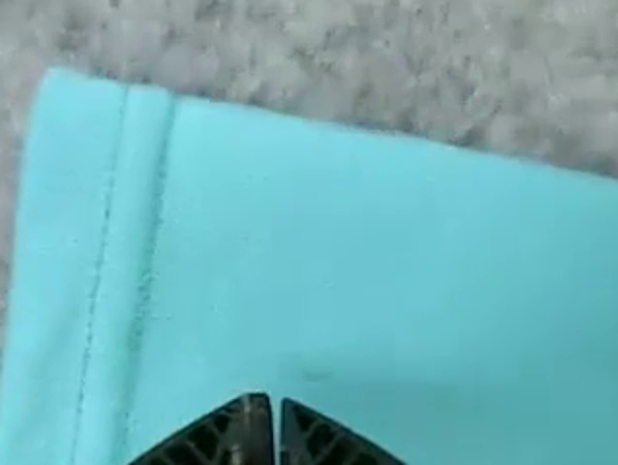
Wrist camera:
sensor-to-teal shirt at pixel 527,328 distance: 14cm
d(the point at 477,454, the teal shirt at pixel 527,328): 2cm
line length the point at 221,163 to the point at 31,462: 5cm
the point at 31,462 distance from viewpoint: 13cm
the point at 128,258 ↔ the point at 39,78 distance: 3cm
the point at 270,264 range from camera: 14cm
